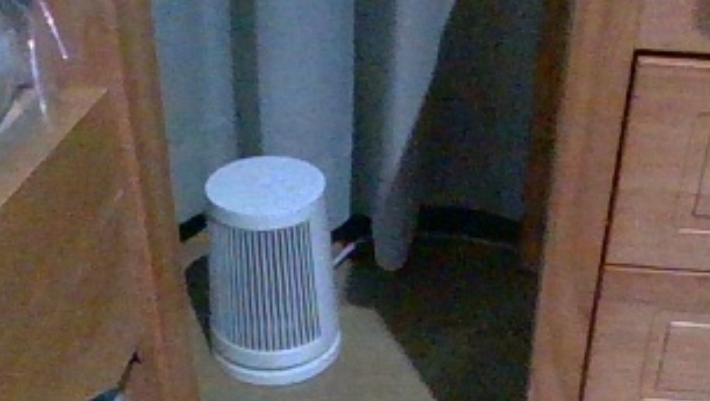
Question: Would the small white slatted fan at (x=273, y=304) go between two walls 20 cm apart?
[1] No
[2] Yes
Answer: 2

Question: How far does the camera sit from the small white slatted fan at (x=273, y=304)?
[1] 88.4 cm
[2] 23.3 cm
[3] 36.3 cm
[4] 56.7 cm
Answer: 1

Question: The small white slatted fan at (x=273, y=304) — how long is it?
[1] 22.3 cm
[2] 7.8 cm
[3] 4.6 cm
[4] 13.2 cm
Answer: 1

